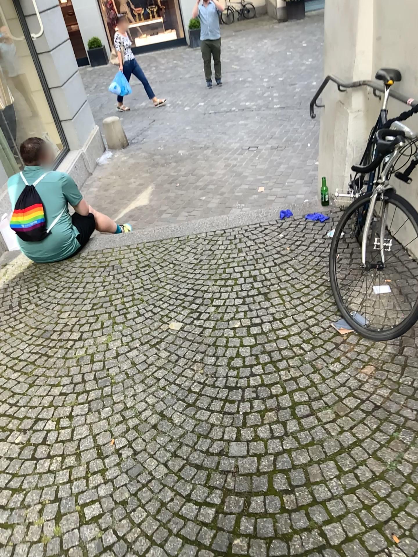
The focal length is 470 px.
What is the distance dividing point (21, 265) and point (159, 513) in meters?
2.51

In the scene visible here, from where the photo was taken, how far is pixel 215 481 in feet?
5.53

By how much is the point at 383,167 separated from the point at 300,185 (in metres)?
2.30

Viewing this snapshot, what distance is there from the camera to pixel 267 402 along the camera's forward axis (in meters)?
1.96

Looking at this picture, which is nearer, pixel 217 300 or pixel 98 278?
pixel 217 300

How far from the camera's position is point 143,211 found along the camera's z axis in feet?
16.0

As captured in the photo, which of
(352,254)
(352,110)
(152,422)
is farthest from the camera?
(352,110)

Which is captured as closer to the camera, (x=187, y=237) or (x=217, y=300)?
(x=217, y=300)

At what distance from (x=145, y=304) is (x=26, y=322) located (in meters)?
0.74

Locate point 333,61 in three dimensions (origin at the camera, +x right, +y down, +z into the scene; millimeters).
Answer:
(913, -1544, 3396)

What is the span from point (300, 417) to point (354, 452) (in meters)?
0.25

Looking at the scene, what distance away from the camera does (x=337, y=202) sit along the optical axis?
3.37 m

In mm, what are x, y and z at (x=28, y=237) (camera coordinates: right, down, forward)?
(-1278, -251, 3311)

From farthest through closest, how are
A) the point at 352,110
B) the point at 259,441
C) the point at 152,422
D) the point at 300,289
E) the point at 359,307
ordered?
the point at 352,110 → the point at 300,289 → the point at 359,307 → the point at 152,422 → the point at 259,441

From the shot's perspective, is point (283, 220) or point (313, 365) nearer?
point (313, 365)

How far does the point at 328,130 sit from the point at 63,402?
2.77m

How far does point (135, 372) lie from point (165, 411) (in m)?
0.33

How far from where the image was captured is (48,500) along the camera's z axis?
173 centimetres

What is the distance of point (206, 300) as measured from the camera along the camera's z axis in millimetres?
2719

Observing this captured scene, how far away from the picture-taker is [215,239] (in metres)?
3.40

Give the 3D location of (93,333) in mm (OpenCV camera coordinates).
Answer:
(-641, 339, 2611)

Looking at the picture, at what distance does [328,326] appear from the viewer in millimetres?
2297

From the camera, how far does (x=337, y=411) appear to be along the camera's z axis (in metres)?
1.85
